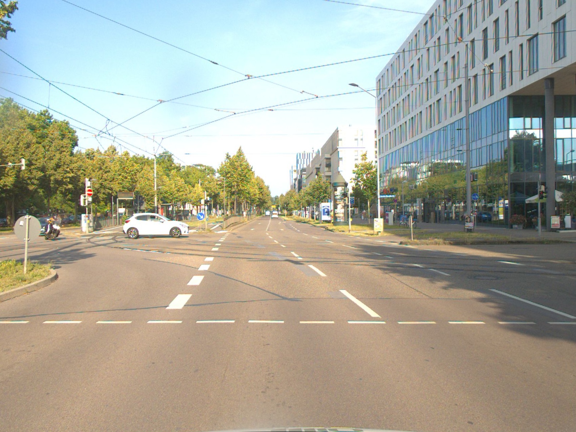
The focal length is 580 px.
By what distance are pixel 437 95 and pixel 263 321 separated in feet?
215

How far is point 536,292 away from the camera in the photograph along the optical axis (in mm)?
10953

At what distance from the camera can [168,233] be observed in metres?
35.7

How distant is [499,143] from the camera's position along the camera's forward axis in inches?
1985

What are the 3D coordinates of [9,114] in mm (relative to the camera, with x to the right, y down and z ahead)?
(-30929, -10726, 64384)

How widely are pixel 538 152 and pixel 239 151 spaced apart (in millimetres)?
38000

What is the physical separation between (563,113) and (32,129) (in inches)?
2520

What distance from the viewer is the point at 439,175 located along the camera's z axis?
69218 mm

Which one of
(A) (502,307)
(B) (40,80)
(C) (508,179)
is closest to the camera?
(A) (502,307)

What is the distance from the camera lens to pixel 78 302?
9.67 m

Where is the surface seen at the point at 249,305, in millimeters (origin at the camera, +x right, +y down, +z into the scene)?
(-626, 1389, 9504)

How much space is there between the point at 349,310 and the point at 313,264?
7571mm

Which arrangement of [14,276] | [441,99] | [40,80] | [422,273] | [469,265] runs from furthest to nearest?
1. [441,99]
2. [40,80]
3. [469,265]
4. [422,273]
5. [14,276]

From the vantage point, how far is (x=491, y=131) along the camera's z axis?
52539 mm

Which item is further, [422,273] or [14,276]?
[422,273]

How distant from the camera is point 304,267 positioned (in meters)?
15.4

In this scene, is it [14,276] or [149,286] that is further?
[14,276]

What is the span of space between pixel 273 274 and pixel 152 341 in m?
6.89

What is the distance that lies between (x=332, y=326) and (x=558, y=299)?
4811mm

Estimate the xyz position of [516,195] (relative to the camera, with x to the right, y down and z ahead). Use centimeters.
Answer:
(2017, -173, 5142)

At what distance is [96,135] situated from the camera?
3247 cm

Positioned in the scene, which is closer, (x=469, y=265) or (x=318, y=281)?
(x=318, y=281)

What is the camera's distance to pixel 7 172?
56382mm
